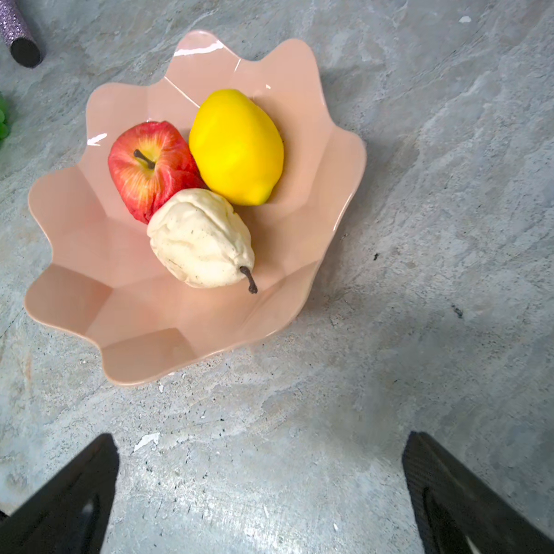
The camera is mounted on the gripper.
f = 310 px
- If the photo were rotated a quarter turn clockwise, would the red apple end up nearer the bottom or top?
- top
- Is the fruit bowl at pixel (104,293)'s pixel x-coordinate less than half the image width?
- yes
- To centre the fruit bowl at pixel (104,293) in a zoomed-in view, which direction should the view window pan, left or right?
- left
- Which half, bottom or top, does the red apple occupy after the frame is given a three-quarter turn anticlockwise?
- top
